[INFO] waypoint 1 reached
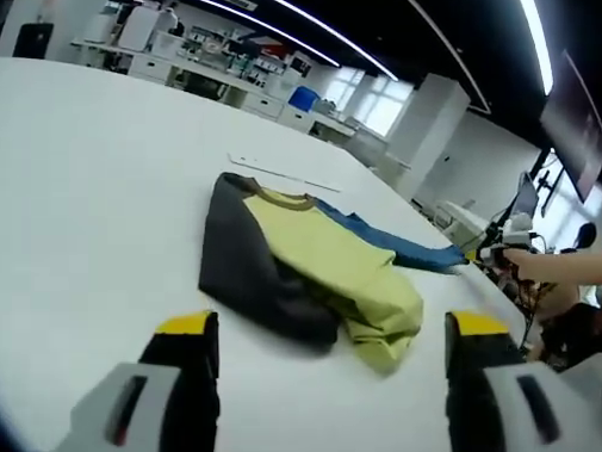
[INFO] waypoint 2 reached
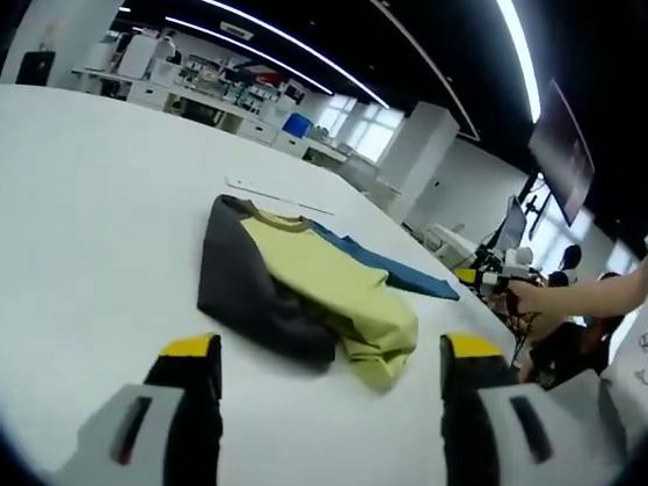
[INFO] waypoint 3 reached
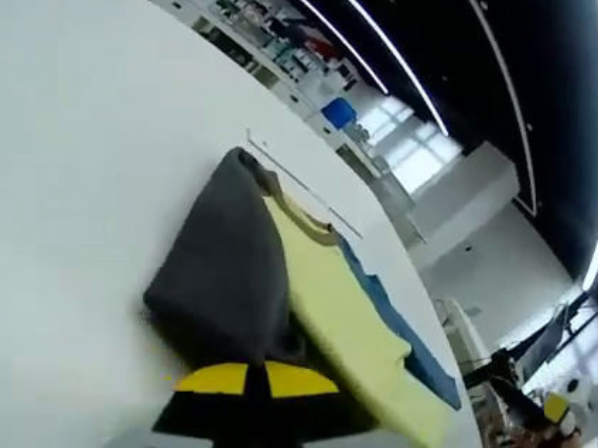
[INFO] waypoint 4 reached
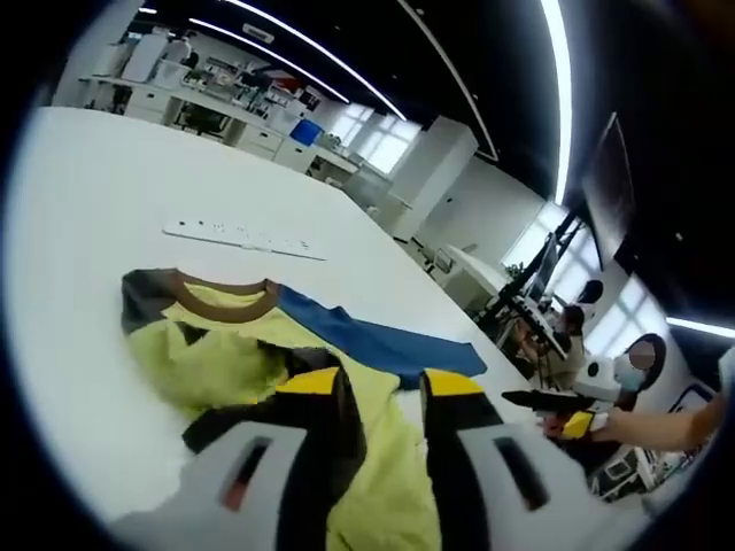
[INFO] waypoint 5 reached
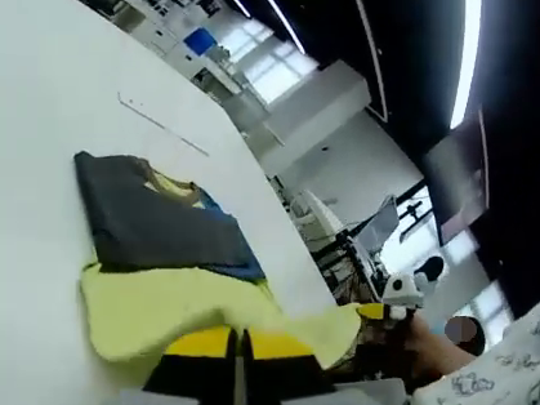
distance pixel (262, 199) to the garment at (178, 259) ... 594 millimeters
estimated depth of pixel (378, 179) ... 5076 millimeters
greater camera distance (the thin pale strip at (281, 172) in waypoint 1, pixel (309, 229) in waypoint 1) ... the thin pale strip at (281, 172) in waypoint 1
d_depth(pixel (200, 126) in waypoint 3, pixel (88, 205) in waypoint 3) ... 182 millimeters
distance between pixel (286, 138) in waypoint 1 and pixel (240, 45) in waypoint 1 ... 5862 millimeters
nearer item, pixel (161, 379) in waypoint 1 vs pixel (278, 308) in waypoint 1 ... pixel (161, 379) in waypoint 1
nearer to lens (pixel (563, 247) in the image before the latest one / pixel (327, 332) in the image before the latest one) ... pixel (327, 332) in the image before the latest one
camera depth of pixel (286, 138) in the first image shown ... 886 millimeters
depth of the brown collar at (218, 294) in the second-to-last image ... 220 millimeters
